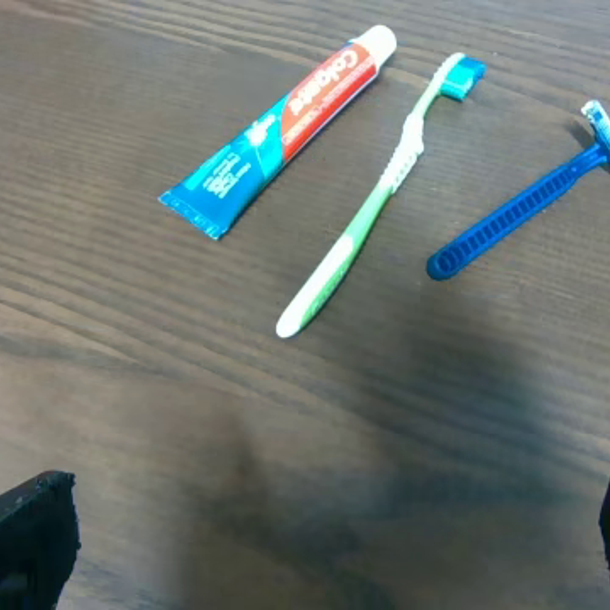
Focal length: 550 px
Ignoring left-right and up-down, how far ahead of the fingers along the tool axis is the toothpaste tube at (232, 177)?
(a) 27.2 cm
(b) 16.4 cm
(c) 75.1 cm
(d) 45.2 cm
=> (b) 16.4 cm
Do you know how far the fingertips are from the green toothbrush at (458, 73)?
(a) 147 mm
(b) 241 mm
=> (b) 241 mm
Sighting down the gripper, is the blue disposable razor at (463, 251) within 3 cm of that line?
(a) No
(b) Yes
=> (a) No
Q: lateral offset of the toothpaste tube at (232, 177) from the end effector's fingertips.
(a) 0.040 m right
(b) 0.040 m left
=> (b) 0.040 m left
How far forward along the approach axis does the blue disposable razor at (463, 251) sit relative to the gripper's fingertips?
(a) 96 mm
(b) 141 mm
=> (b) 141 mm
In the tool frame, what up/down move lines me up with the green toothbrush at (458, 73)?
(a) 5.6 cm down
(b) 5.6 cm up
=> (b) 5.6 cm up
